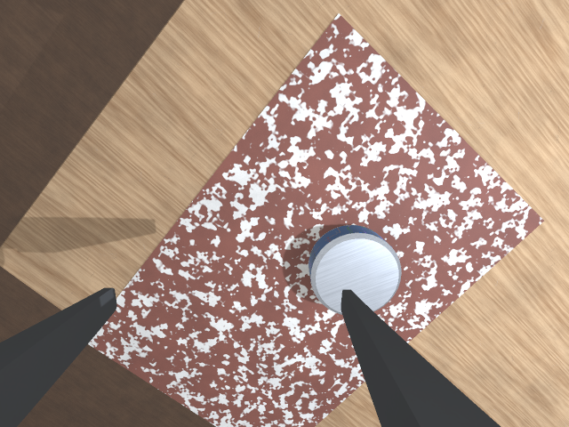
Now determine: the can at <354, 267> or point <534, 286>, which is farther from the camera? Point <534, 286>
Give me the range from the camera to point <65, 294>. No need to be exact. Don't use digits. Two hundred ninety-two millimetres
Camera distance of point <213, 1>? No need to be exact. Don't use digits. Two hundred twenty-seven millimetres
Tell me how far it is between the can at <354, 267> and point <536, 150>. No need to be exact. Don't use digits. Two hundred eight millimetres
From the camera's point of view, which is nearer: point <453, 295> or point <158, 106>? Point <158, 106>
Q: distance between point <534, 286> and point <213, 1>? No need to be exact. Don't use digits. Four hundred twenty-four millimetres
